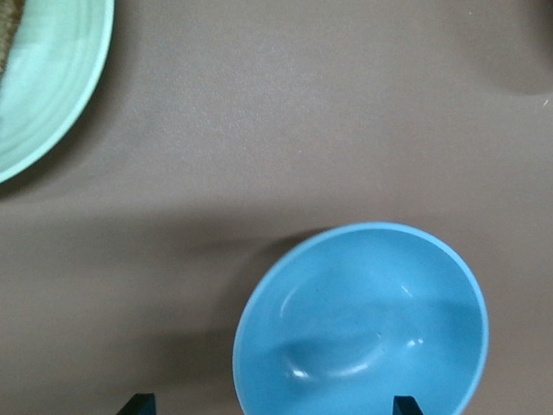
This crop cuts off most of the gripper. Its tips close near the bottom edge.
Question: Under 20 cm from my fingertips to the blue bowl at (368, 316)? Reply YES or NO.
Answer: YES

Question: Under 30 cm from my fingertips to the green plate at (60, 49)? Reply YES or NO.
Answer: YES

